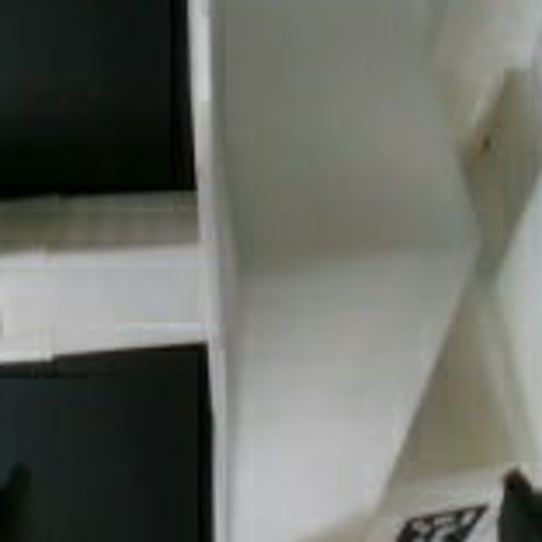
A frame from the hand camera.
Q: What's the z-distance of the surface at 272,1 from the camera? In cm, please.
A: 8.8 centimetres
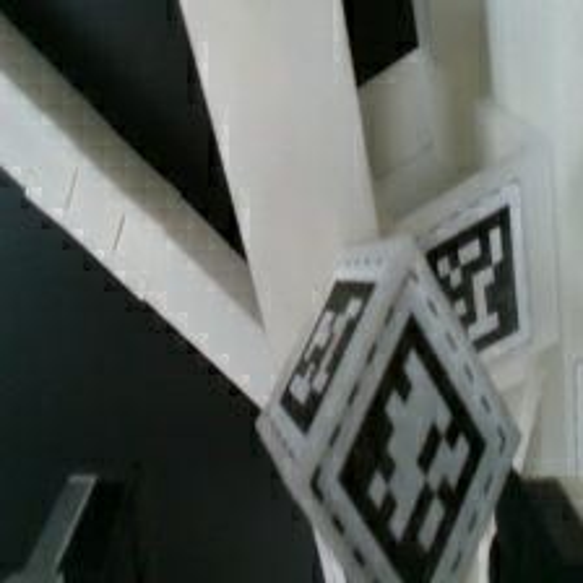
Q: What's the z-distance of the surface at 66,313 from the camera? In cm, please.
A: 20.6 centimetres
